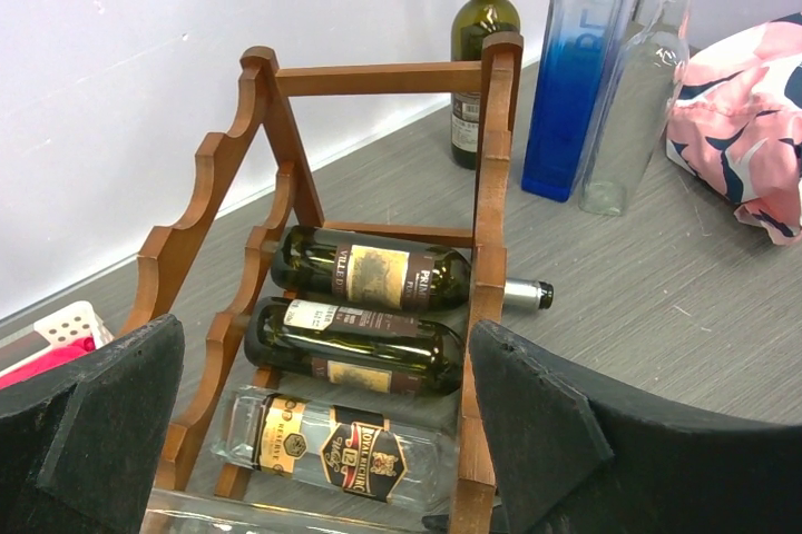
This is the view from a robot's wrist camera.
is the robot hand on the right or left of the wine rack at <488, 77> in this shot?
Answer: Left
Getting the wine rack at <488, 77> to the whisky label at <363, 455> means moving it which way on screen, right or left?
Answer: Left
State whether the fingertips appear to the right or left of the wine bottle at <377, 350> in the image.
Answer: Left
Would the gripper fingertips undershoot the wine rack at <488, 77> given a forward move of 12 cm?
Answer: Yes
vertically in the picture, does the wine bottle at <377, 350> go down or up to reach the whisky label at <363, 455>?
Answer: Down
